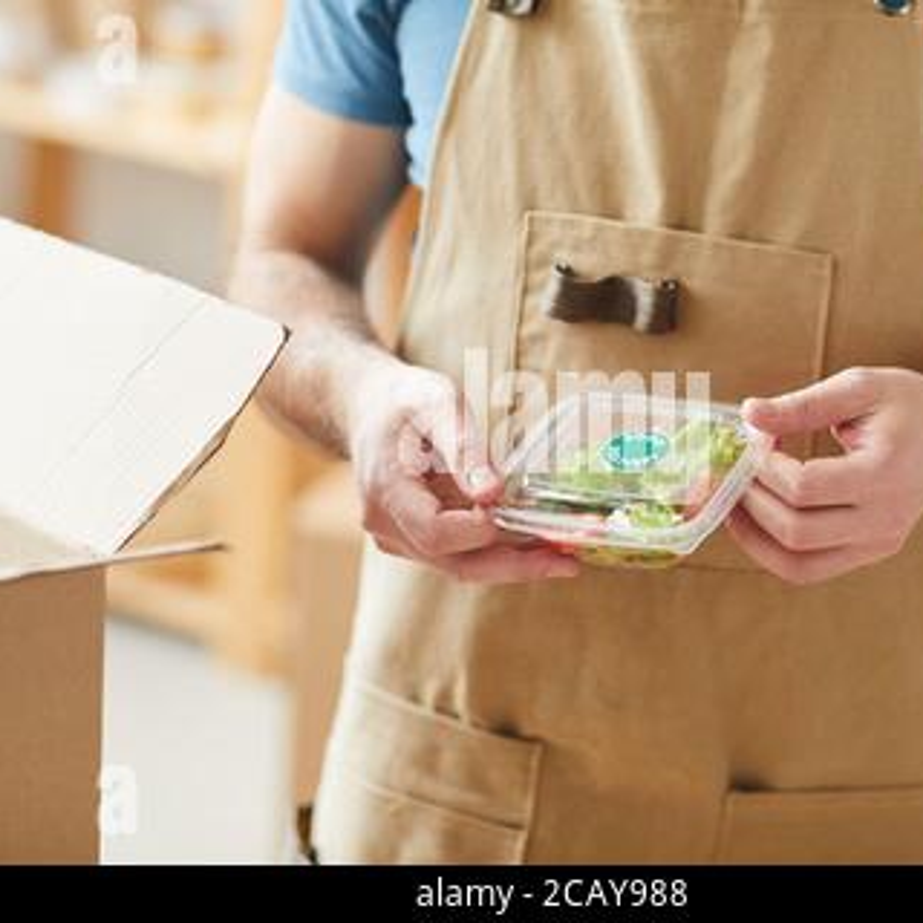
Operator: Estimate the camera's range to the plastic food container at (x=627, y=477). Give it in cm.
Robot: I'd say 157.3 cm.
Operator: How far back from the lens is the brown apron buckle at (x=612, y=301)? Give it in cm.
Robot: It's 166.3 cm away.
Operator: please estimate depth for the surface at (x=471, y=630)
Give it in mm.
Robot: The camera is 1714 mm from the surface at (x=471, y=630).
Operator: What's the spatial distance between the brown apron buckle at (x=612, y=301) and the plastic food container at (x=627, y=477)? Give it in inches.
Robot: Roughly 5.1 in in a straight line.
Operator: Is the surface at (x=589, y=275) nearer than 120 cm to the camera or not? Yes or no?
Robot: no
